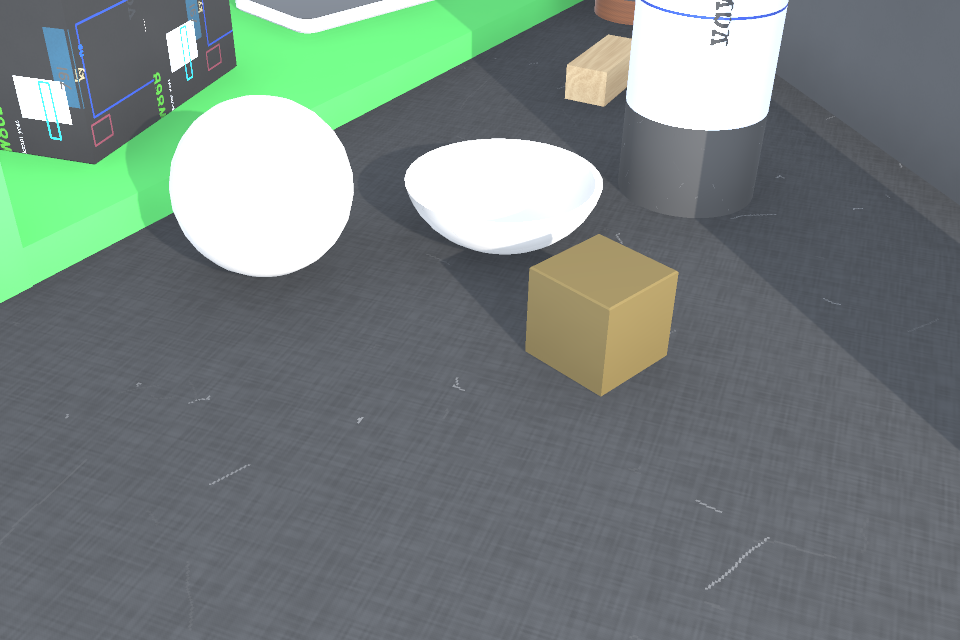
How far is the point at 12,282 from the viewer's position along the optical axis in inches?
14.81

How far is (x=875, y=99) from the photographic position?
1.644 ft

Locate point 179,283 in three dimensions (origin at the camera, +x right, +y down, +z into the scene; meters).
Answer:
(-0.113, -0.014, 0.388)

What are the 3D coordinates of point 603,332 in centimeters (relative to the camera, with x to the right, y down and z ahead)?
(3.8, 0.4, 32.1)

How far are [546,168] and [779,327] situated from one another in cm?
12.5

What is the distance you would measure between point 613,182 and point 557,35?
0.205 m

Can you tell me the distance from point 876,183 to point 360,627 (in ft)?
1.086

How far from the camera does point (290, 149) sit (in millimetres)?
354

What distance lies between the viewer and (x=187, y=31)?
1.591 ft

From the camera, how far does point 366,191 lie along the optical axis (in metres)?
0.454

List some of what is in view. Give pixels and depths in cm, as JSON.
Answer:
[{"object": "ball", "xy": [261, 185], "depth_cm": 35.0}]

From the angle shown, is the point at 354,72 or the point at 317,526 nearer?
the point at 317,526

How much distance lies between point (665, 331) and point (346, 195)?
0.124 metres

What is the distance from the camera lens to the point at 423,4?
632mm

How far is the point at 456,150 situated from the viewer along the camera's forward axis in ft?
1.437

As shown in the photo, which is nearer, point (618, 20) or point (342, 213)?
point (342, 213)

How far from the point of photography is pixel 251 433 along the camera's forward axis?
31.6cm

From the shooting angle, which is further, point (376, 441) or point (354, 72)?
point (354, 72)
